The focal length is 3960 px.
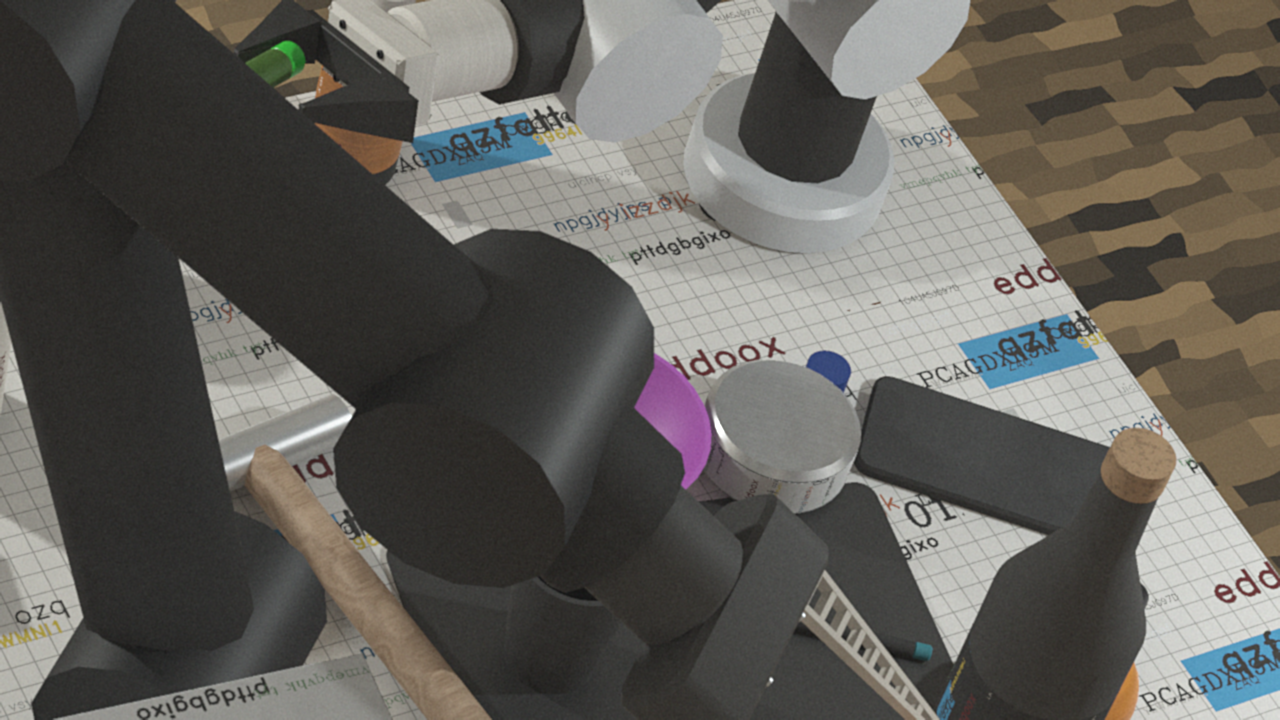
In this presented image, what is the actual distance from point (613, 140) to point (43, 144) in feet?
2.02

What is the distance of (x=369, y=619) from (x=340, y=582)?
26mm

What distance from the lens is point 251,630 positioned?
1.73m

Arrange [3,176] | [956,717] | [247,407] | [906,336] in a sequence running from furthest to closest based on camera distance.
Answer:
1. [906,336]
2. [247,407]
3. [956,717]
4. [3,176]

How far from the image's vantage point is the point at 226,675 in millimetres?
1711

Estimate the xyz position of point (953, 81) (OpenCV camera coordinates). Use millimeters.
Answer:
(278, -247, 3506)

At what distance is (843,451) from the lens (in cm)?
209.2

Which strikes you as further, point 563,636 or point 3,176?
point 563,636

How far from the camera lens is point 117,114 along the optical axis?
4.891ft

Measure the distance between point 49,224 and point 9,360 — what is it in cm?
52.5

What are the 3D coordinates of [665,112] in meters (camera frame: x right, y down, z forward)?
(0.013, -0.130, 2.072)

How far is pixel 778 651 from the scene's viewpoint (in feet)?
5.24

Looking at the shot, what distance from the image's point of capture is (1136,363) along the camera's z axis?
3323 millimetres

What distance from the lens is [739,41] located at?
92.23 inches

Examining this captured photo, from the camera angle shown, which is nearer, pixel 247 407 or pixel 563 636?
pixel 563 636

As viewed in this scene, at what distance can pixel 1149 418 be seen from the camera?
7.252 ft

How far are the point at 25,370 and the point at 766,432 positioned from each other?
22.48 inches
